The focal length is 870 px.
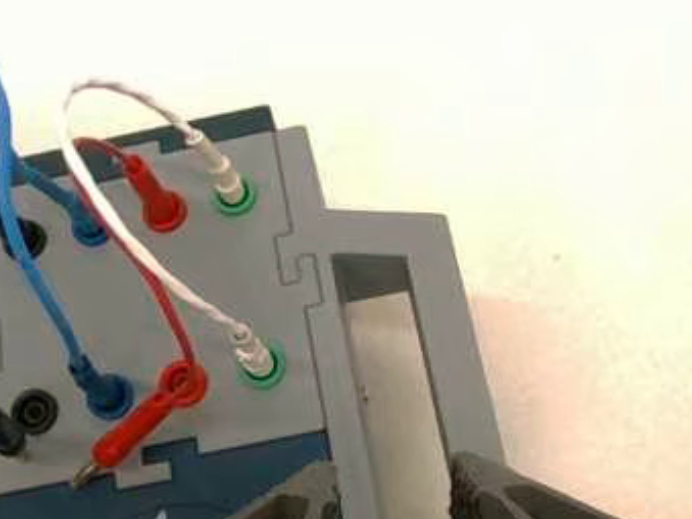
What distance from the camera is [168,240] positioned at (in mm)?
271

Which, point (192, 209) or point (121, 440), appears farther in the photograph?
point (192, 209)

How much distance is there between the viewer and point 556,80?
1.240ft

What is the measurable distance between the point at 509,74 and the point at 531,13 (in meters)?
0.033

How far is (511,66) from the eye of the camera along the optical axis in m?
0.383

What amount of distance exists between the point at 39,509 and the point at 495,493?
0.172 m

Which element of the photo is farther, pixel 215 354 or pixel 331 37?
pixel 331 37

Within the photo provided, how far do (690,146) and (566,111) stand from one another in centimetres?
5.2

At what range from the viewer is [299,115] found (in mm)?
385

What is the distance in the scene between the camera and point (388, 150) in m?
0.373

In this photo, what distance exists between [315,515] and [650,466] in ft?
0.785

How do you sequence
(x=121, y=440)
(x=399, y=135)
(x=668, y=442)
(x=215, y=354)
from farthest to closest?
1. (x=399, y=135)
2. (x=668, y=442)
3. (x=215, y=354)
4. (x=121, y=440)

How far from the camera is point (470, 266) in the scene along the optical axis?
0.349 metres

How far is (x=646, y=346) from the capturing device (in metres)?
0.329

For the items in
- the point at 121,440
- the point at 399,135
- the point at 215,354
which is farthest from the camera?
the point at 399,135

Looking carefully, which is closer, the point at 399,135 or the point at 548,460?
the point at 548,460

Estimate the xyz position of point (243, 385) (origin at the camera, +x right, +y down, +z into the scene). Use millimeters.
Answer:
(-30, 37, 251)

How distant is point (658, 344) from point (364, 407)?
13.8 cm

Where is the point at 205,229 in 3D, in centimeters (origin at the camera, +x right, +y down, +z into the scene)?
(-4.4, -0.9, 27.2)

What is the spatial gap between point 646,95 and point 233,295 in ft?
0.685

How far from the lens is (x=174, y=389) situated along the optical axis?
0.251 meters

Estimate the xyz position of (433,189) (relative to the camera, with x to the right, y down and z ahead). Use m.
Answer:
(0.036, -0.029, 0.364)

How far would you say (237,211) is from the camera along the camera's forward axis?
271mm
